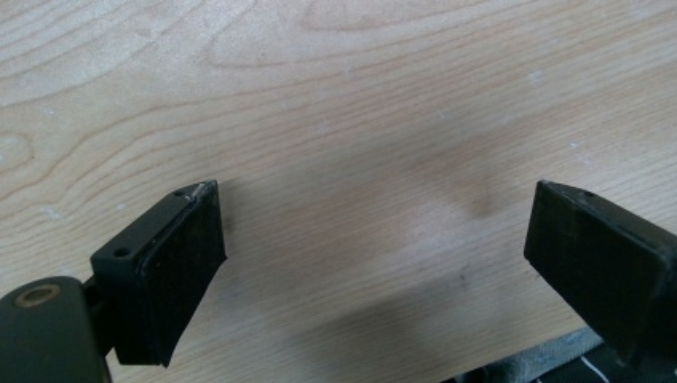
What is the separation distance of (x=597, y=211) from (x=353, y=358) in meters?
0.094

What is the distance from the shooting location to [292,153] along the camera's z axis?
0.104 metres

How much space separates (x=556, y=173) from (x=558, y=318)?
0.052 metres

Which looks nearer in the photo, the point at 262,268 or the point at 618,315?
the point at 618,315

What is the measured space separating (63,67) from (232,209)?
0.059 metres

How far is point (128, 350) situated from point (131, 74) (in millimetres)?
71

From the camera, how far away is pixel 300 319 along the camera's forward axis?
0.121m

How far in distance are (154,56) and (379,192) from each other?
0.244 ft

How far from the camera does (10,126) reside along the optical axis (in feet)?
0.316

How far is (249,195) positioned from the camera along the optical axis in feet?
0.348

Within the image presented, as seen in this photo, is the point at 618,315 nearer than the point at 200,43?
Yes

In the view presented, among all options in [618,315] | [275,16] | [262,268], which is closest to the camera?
[618,315]

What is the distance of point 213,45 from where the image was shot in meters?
0.094

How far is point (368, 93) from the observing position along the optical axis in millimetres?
101

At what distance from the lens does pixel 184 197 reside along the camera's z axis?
8.1 centimetres

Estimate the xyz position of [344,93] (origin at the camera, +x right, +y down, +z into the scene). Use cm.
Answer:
(0.2, -2.8, 10.0)

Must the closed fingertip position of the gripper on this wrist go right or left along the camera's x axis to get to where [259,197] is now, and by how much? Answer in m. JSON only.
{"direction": "left", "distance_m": 0.034}

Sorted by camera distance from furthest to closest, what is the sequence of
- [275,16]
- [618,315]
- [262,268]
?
[262,268]
[275,16]
[618,315]

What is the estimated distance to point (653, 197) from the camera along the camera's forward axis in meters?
0.117

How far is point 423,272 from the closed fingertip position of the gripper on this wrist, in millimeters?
29

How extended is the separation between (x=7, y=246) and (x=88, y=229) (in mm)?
26

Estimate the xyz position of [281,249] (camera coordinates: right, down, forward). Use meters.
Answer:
(-0.018, 0.019, 0.112)

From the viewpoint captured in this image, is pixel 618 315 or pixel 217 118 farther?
pixel 217 118

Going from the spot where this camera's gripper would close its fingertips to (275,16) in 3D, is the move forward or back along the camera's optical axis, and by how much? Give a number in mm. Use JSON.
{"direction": "back", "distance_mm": 20}

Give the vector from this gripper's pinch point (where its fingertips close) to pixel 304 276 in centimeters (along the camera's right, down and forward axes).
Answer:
(-2.1, 2.1, 0.2)

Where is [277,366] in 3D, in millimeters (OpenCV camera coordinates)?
(-23, 64, 126)

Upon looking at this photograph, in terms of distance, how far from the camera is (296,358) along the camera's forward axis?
126mm
